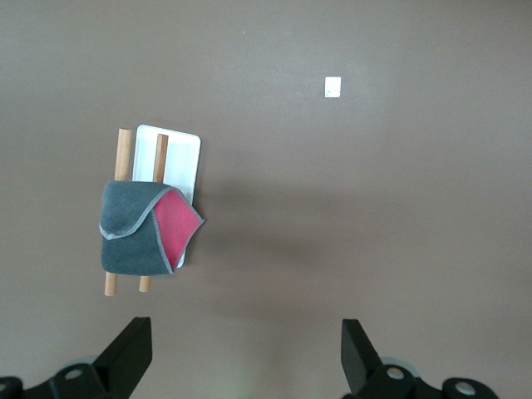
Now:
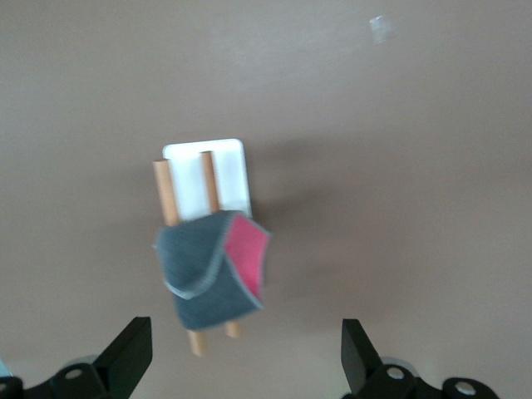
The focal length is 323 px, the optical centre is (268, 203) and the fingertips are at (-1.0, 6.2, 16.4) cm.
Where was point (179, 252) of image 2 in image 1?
[115, 202]
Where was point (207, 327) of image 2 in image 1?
[122, 274]
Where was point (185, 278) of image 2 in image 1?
[114, 224]
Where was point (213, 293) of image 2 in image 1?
[134, 246]
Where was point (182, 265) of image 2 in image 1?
[115, 213]
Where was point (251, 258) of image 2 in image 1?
[179, 234]
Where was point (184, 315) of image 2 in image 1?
[105, 256]
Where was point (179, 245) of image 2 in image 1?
[118, 197]
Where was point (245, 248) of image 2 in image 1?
[176, 223]
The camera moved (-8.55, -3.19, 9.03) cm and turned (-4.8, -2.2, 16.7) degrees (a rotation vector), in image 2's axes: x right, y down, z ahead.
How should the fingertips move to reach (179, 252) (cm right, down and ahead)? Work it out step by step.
In image 1: (115, 202)
Lens distortion: small
With the camera's turn undone = (115, 202) rotated by (4.8, 2.2, -16.7) degrees = (132, 217)
Disparity in x = 132 - 179 = -47 px
Pixels from centre = 132 - 268 = -136 px
Depth = (focal length * move right - pixels from centre * move ahead) / disparity = (323 * (-8.55) - (-136) * 9.03) / (-47) = (-2761.65 - (-1228.08)) / (-47) = -1533.57 / (-47) = 32.6 cm
Right of the camera = (x - centre x) * depth / focal length = (179 - 268) * 32.6 / 323 = -9.0 cm
Down from the camera = (y - centre y) * depth / focal length = (252 - 203) * 32.6 / 323 = 4.9 cm
Offset = (right, down, depth) - fingertips = (-9.0, 4.9, 32.6) - (-1.0, 6.2, 16.4) = (-8.0, -1.3, 16.2) cm
If I closed now, would that point be between the fingertips? no
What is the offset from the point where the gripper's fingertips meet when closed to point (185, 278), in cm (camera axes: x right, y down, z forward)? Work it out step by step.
In image 1: (114, 224)
Lens distortion: small
With the camera's turn undone = (114, 224) rotated by (4.8, 2.2, -16.7) degrees = (138, 238)
Disparity in x = 138 - 185 = -47 px
Pixels from centre = 138 - 268 = -130 px
Depth = (focal length * move right - pixels from centre * move ahead) / disparity = (323 * (-8.55) - (-130) * 9.03) / (-47) = (-2761.65 - (-1173.9)) / (-47) = -1587.75 / (-47) = 33.8 cm
Right of the camera ~ -8.7 cm
Down from the camera ~ 8.0 cm
Offset = (right, down, depth) - fingertips = (-8.7, 8.0, 33.8) - (-1.0, 6.2, 16.4) = (-7.7, 1.8, 17.4) cm
If I closed now, would that point be between the fingertips? no
